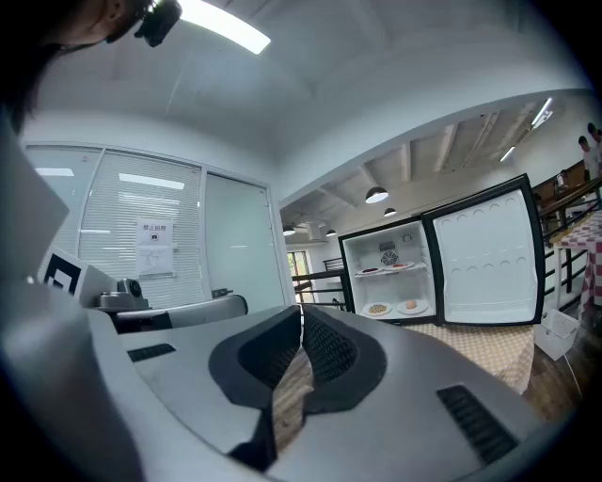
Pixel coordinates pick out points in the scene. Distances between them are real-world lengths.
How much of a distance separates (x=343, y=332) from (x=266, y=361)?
50 millimetres

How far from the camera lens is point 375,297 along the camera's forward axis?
0.503 m

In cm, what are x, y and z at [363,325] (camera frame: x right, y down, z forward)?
(3.7, 5.2, 7.7)

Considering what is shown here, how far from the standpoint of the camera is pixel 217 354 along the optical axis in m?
0.047

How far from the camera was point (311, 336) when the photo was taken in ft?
0.311

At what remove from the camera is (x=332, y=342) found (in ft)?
0.251

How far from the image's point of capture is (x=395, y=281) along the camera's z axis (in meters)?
0.460

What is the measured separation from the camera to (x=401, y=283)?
0.445 meters

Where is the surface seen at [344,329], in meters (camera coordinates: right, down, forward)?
(0.024, 0.053, 0.075)

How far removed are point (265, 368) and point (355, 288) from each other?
545mm

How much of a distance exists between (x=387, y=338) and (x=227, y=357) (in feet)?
0.252

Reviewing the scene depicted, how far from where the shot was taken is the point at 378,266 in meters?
0.494

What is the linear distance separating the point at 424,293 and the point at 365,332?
51.4 cm

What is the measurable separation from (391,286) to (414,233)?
0.678 feet

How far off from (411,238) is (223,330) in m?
0.551

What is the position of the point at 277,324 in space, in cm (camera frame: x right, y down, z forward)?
(-1.7, 5.4, 8.3)

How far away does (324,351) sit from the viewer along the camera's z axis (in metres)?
0.082

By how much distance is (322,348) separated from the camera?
3.29 inches
